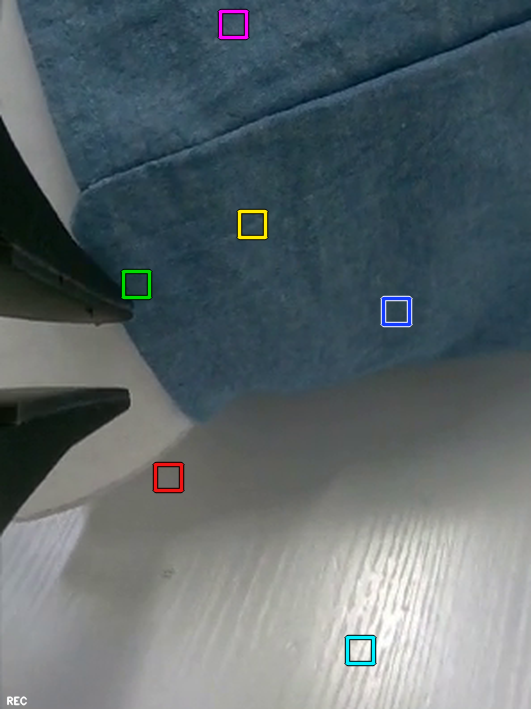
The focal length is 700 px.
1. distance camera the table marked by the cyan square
20.3 centimetres
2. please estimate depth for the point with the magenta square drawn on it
16.2 centimetres
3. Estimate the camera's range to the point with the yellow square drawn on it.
16.3 centimetres
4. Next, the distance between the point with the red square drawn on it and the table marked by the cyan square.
8.3 centimetres
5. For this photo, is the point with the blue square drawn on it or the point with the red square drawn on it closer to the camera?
The point with the blue square drawn on it
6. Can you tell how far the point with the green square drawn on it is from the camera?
16.4 centimetres
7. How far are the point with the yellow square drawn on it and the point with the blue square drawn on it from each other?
4.8 centimetres
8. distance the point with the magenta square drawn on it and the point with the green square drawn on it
6.3 centimetres
